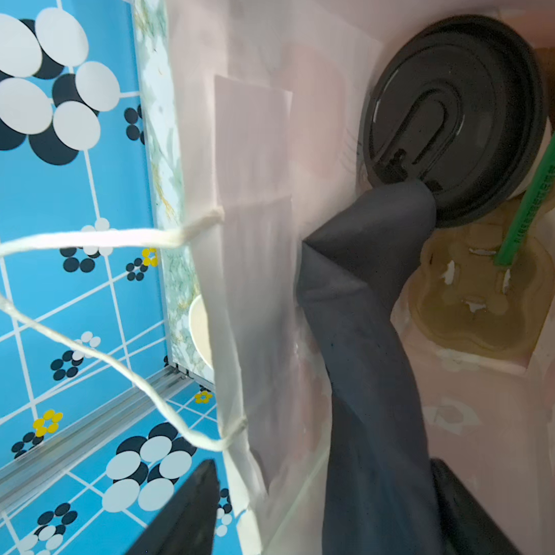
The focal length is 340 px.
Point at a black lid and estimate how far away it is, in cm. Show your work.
Location: (455, 108)
Edges: (385, 70), (531, 164)
Size in pixels = √((531 − 385)² + (164 − 70)²) = 174 px
Real size ≈ 7.4 cm
Depth = focal length × real size / size in pixels = 340 × 7.4 / 174 = 14.5 cm
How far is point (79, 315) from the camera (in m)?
0.494
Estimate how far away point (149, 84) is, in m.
0.449
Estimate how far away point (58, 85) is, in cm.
41.7
